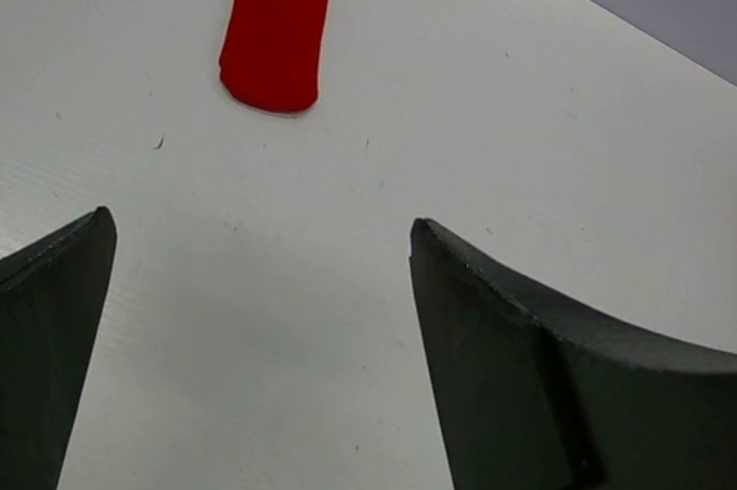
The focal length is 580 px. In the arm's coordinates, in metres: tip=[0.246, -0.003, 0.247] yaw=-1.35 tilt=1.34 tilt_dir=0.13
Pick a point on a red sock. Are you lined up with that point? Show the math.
Red sock: pixel (278, 21)
Spot straight below the gripper: (126, 345)
Offset right in the image ≈ 0.086 m
Offset up in the image ≈ 0.259 m
Image right, in the arm's axes = (cos(yaw), sin(yaw)) = (cos(-1.35), sin(-1.35)) = (0.219, -0.976)
Image up, in the arm's axes = (-sin(yaw), cos(yaw)) = (0.976, 0.219)
Move = offset right × image right + offset up × image up = 0.086 × (0.219, -0.976) + 0.259 × (0.976, 0.219) = (0.272, -0.027) m
Goal = tip + move = (0.246, -0.003) + (0.272, -0.027) = (0.518, -0.030) m
Length of the move = √(0.272² + (-0.027)²) = 0.273 m
Lined up (within 0.02 m)? 0.273 ≥ 0.02, so no
